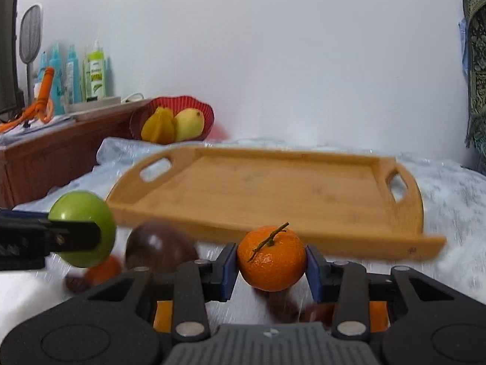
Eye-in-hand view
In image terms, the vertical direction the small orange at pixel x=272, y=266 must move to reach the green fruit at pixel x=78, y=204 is up.
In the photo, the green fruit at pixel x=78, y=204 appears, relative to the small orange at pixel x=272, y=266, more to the left.
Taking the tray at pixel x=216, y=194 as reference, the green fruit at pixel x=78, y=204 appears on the left side in the photo.
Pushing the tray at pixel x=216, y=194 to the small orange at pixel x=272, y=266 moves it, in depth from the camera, closer
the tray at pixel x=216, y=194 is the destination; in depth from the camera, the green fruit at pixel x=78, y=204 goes farther
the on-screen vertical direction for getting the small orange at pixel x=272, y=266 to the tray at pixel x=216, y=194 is up
